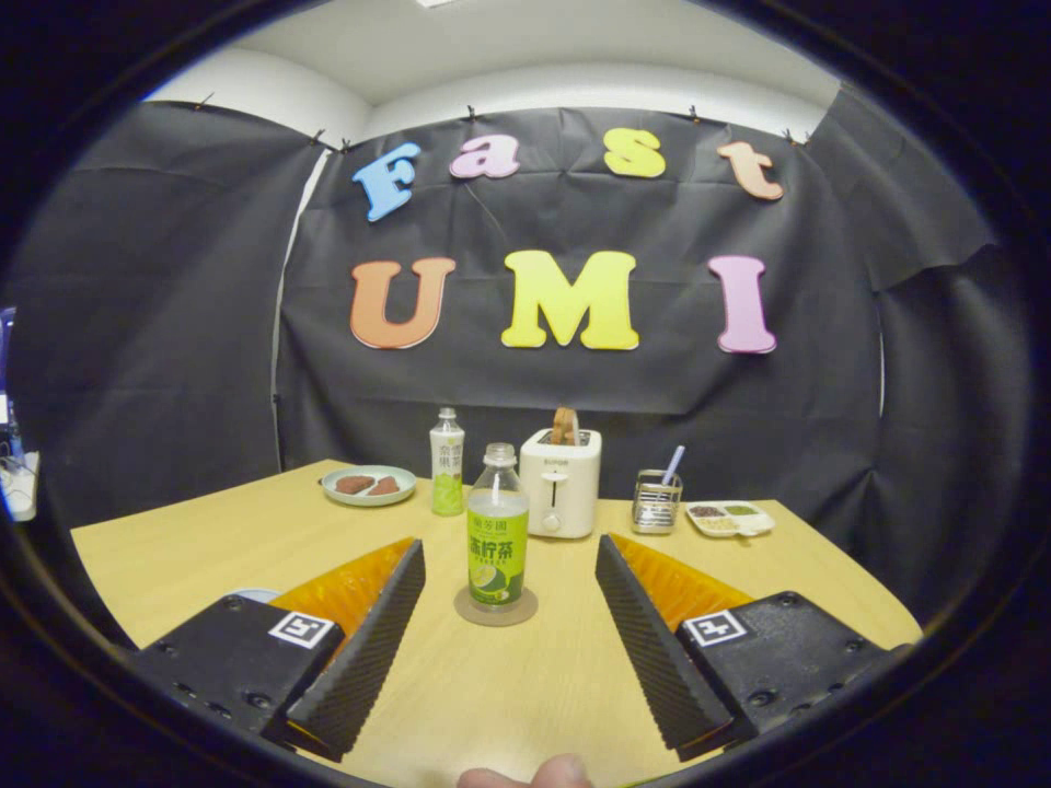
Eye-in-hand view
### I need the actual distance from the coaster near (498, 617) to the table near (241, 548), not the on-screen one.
14.1 inches

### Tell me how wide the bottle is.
2.1 inches

